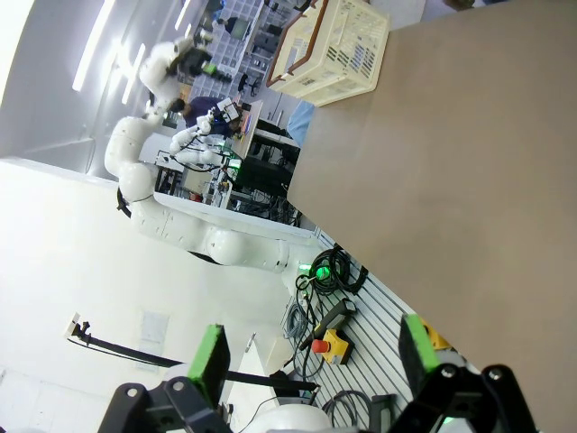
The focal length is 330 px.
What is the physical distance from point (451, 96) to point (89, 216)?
1323 mm

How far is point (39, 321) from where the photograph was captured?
4.055 feet

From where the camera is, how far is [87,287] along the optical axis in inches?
49.71

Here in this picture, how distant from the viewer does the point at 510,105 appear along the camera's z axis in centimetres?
39.6

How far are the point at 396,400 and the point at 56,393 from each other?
1.768m

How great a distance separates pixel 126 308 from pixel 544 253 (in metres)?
1.467

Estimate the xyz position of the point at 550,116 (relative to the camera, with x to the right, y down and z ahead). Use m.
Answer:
(0.377, -0.152, 0.321)

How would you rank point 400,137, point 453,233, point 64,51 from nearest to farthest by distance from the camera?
point 453,233, point 400,137, point 64,51

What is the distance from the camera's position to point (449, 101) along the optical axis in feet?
1.801

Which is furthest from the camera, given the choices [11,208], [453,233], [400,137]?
[11,208]

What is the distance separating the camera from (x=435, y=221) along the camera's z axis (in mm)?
542

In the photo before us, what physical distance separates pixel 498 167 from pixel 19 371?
2.144 metres

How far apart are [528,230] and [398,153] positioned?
15.82 inches

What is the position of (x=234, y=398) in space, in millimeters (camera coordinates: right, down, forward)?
(-239, 932, 1599)

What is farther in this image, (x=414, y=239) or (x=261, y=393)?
(x=261, y=393)

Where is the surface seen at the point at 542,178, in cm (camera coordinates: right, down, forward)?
(35.3, -6.4, 33.4)

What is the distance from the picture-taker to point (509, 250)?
0.375 meters

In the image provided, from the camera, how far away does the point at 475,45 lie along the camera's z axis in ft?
1.559

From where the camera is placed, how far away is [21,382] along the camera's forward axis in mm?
1304

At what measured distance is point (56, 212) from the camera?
3.839 feet

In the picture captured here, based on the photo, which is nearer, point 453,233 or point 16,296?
point 453,233

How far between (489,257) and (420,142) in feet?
1.012

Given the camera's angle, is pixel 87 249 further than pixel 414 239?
Yes
